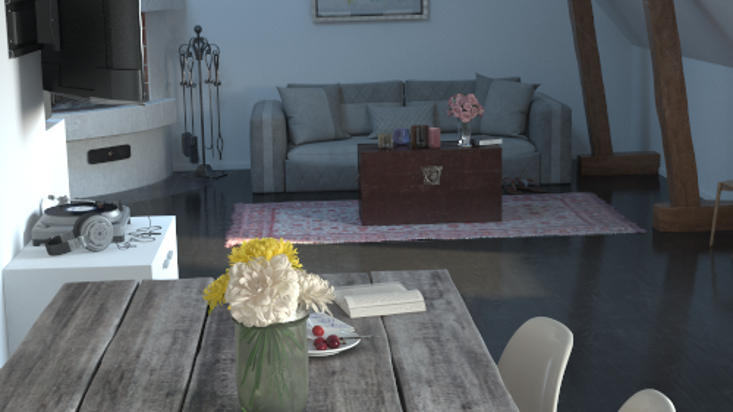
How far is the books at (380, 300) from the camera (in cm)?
347.2
